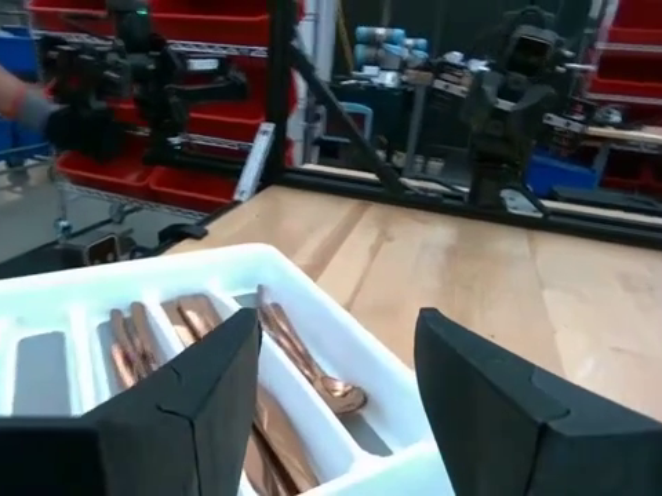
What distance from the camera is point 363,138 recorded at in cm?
73.9

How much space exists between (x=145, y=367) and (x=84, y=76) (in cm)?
54.1

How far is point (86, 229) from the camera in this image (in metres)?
2.424

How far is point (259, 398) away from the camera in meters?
0.299

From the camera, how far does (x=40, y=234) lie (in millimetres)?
2357

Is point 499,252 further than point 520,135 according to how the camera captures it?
Yes

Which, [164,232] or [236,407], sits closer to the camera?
[236,407]

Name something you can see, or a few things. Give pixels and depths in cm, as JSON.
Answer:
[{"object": "silverware", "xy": [283, 436], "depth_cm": 27.2}]

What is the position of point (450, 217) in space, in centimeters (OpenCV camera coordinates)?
(18.8, -4.9, 73.0)

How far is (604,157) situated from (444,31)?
1484 mm

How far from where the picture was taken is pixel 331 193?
779 mm

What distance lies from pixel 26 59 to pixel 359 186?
299.4 cm

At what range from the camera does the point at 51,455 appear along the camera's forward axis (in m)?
0.033

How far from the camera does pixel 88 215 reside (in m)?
2.576

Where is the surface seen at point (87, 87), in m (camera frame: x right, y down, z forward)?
(-0.375, -0.248, 0.655)

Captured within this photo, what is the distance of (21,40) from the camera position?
264.3 centimetres

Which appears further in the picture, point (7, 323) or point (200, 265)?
point (200, 265)

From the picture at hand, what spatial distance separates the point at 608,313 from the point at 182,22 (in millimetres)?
1648
